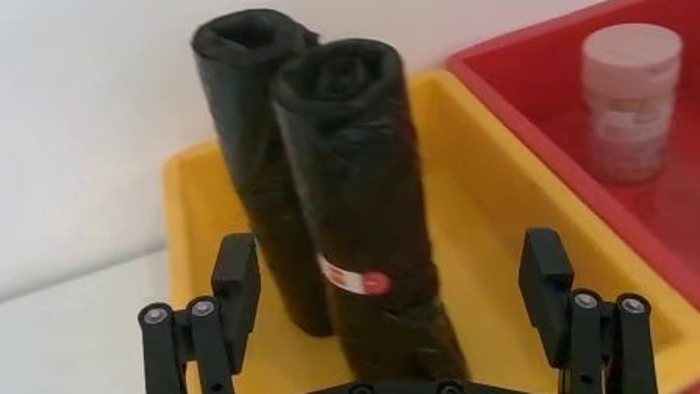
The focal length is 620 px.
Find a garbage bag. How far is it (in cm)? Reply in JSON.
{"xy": [339, 96], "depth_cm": 18.4}
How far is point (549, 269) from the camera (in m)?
0.159
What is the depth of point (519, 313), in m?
0.308
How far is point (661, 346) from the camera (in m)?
0.216
